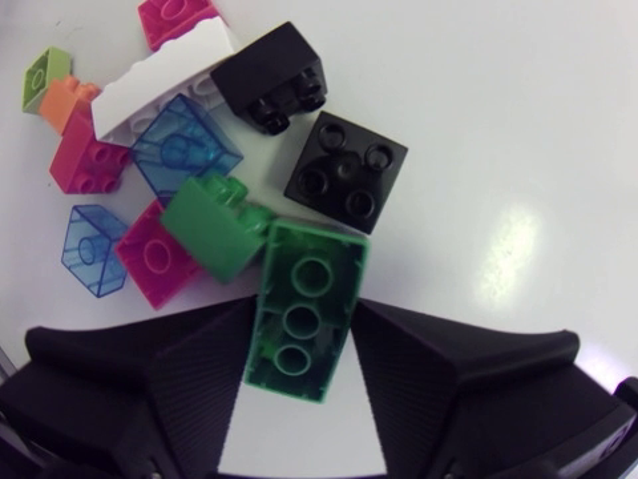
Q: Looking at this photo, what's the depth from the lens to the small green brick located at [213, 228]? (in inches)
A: 3.6 in or so.
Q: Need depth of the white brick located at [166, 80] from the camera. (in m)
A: Around 0.085 m.
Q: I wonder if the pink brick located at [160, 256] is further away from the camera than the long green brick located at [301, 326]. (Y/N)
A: N
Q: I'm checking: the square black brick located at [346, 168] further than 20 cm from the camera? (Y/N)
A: N
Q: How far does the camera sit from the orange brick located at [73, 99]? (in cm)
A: Estimated at 8.9 cm.
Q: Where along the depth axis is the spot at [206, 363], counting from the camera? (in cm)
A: Looks like 8.3 cm.
